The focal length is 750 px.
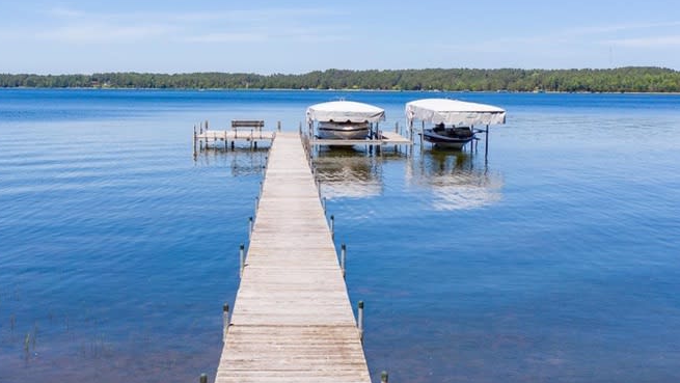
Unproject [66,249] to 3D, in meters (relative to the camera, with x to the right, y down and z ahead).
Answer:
(-8.68, 1.85, 23.38)

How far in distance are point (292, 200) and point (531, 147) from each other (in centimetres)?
4017

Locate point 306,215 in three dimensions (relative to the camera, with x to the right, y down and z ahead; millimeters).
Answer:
(-1112, 779, 24703)

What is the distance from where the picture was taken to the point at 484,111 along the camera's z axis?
49.5 meters

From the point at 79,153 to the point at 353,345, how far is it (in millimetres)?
44068

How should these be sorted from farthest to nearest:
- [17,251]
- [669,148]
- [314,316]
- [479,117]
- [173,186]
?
[669,148] → [479,117] → [173,186] → [17,251] → [314,316]

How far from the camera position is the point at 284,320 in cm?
1438

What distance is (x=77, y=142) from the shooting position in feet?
201

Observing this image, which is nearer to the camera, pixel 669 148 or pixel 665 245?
pixel 665 245

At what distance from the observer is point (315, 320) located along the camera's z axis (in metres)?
14.4

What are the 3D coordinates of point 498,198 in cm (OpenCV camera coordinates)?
(743, 32, 3611)

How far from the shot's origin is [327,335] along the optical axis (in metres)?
13.7

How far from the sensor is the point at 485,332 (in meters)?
17.1

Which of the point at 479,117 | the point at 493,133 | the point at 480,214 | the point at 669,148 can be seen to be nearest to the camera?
the point at 480,214

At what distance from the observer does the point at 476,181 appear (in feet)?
138

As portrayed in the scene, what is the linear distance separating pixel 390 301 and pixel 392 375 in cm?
463

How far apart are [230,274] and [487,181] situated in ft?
78.8

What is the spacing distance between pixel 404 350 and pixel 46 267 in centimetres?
1128

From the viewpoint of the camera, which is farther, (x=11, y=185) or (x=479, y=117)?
(x=479, y=117)

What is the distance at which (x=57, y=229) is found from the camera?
26159 millimetres

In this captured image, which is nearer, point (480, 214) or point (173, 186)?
point (480, 214)

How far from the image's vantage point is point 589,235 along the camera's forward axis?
92.1 feet

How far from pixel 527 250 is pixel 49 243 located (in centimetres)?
1570
